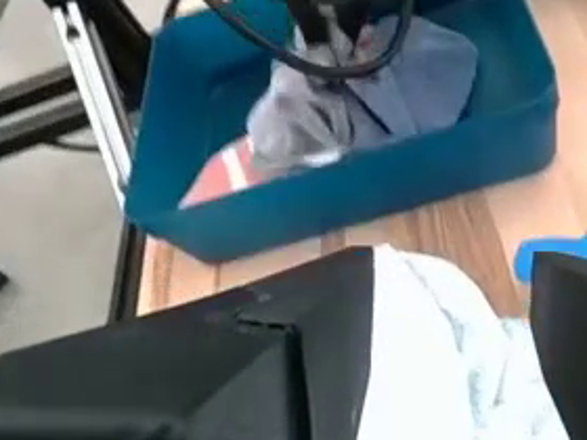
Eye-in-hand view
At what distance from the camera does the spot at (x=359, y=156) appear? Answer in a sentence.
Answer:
The camera is 35.7 cm from the spot at (x=359, y=156).
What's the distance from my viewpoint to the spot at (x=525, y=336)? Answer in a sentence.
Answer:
The depth is 31.2 cm.
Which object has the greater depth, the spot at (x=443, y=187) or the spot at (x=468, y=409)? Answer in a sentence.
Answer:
It would be the spot at (x=443, y=187).
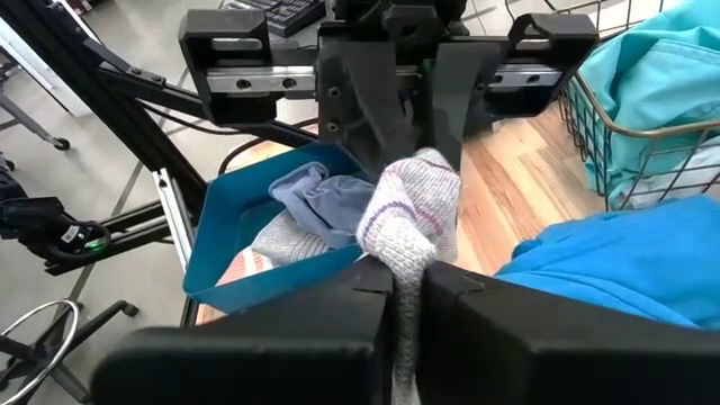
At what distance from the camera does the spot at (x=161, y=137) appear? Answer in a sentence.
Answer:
The camera is 44.8 cm from the spot at (x=161, y=137).
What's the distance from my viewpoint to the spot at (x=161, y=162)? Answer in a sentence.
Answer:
The depth is 46.2 cm.
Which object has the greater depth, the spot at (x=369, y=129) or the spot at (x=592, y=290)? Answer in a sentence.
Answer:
It would be the spot at (x=592, y=290).
